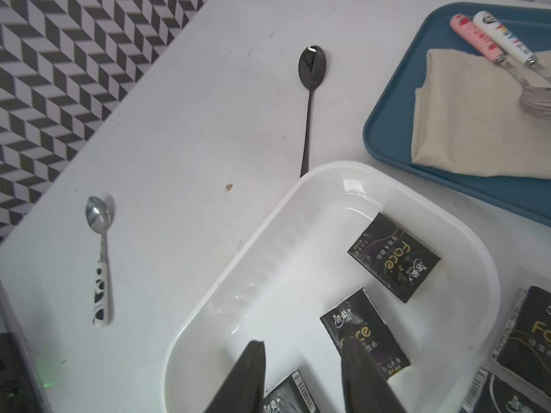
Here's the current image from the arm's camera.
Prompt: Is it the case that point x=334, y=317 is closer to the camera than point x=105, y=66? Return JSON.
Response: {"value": true}

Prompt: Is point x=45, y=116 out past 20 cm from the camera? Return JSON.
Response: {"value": true}

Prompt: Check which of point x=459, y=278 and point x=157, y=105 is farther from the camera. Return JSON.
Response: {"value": "point x=157, y=105"}

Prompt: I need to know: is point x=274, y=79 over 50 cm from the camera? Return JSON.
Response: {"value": false}

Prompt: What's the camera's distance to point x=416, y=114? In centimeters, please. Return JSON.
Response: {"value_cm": 23.7}

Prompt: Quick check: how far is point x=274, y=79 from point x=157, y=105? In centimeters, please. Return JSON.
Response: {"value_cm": 21.8}

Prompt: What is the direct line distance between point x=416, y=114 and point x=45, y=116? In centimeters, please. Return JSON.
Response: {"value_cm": 56.9}

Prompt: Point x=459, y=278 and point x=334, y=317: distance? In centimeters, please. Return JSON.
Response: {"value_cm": 10.0}

